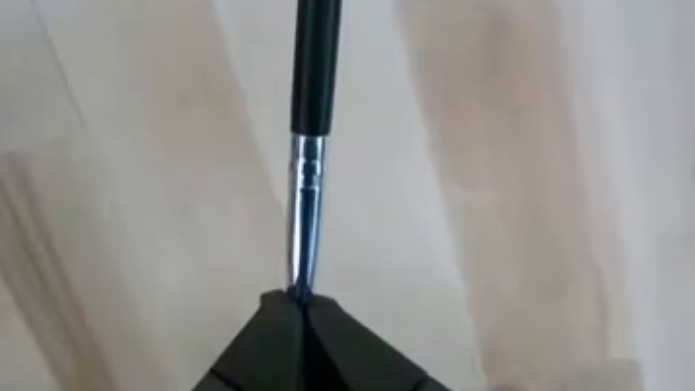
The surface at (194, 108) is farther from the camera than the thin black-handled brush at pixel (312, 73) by 7.3 centimetres.
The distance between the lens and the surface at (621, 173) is 18.2 centimetres.
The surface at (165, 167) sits 17.1 centimetres from the camera.
